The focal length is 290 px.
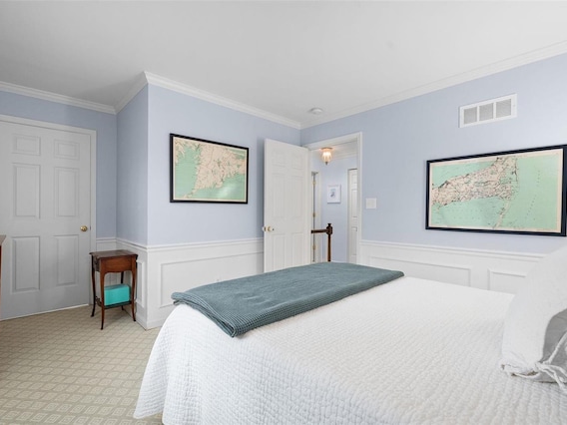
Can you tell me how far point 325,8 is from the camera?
1.95m

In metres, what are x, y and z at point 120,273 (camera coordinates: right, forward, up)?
(-1.95, 3.43, -0.73)

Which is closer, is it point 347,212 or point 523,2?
point 523,2

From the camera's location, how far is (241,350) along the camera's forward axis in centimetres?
106

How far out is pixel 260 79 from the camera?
2.97 meters

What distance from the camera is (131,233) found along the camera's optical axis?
3.26 metres

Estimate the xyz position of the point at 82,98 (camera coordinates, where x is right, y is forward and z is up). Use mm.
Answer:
(-2367, 3351, 1344)

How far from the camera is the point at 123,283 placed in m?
3.28

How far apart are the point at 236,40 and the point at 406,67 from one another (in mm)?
1579

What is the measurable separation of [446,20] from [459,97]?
1.07 metres

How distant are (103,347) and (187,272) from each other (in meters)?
1.00

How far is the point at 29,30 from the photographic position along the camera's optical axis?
2.10m

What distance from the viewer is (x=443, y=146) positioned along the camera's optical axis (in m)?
3.05

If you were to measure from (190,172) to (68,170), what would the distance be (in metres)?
1.56

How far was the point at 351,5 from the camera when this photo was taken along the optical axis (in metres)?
1.93

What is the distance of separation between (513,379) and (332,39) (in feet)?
7.66

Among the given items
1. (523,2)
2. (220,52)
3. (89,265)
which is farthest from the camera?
(89,265)

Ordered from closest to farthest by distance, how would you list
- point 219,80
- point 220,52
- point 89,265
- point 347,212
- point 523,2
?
1. point 523,2
2. point 220,52
3. point 219,80
4. point 89,265
5. point 347,212

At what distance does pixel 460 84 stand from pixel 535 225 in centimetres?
148

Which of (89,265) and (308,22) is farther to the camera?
(89,265)

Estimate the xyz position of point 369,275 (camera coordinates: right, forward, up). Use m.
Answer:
(0.57, 1.98, -0.42)

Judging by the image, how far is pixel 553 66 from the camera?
8.17ft
